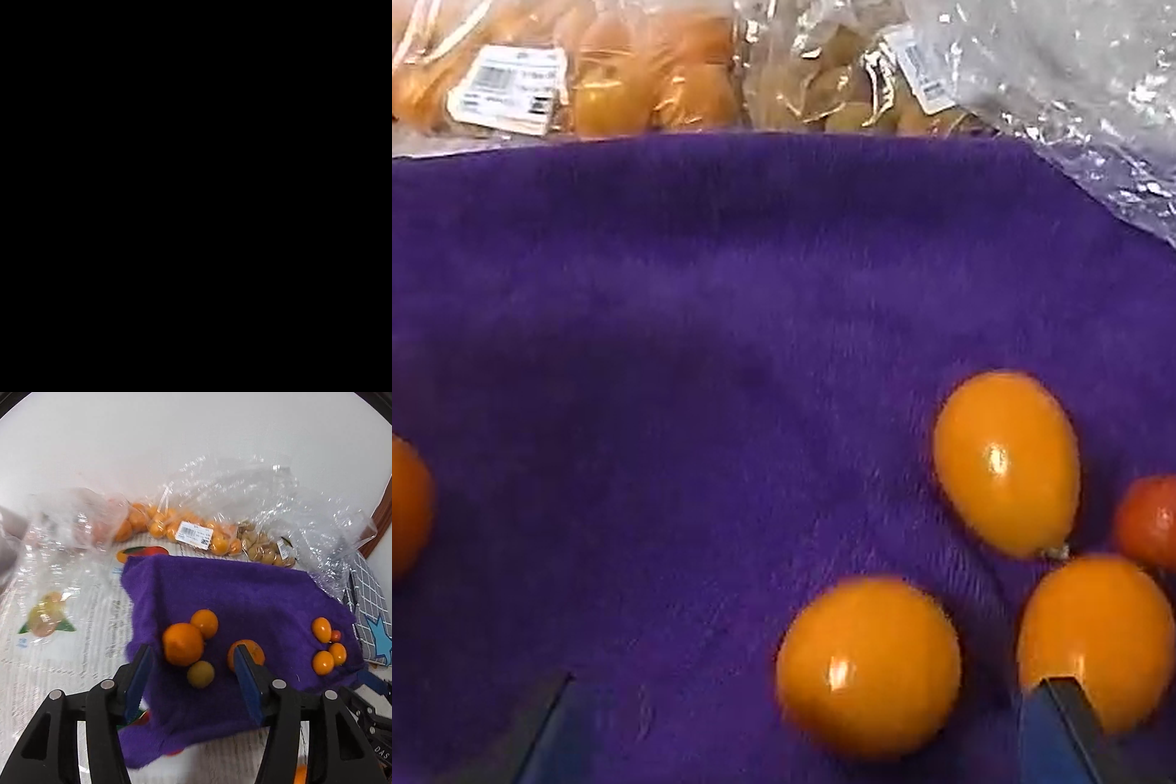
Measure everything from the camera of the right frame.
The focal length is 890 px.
> Is the breadth of the round orange fruit near column 868, row 665 smaller than 0.71 inches?
nope
> Is the purple towel near column 675, row 297 or is the round orange fruit near column 868, row 665 the farther one from the camera?
the purple towel
